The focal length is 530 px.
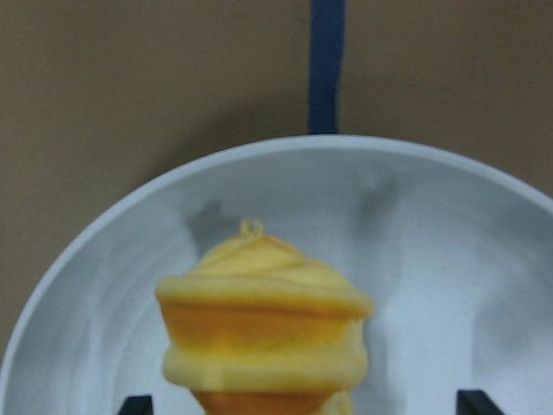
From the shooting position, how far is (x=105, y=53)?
16.5 cm

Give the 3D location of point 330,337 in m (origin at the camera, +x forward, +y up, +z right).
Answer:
(0.134, -0.033, 0.014)

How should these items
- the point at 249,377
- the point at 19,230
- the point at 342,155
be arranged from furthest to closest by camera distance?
1. the point at 19,230
2. the point at 342,155
3. the point at 249,377

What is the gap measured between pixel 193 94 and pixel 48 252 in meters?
0.07

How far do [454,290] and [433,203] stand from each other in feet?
0.10

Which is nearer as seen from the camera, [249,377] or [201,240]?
[249,377]

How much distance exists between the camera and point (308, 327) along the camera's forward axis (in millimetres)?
131

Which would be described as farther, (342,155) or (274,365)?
(342,155)

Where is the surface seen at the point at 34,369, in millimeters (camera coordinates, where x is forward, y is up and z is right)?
(159, -50, -74)

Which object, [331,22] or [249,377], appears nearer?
[249,377]

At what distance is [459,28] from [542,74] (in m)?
0.03

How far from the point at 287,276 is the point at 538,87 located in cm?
9.3

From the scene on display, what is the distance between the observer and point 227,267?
13.8 cm

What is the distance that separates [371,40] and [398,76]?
0.01 meters

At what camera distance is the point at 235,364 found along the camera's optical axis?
0.414 ft

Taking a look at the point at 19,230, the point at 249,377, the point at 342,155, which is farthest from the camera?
the point at 19,230

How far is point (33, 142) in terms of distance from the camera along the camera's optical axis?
17.2 centimetres

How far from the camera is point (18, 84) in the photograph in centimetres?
16.9

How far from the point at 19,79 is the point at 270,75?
3.21 inches

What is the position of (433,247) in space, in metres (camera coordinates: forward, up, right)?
(0.164, -0.012, 0.048)

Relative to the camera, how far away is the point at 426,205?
16.1cm

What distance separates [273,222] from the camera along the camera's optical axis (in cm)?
16.5

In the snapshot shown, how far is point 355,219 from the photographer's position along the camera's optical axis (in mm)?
165
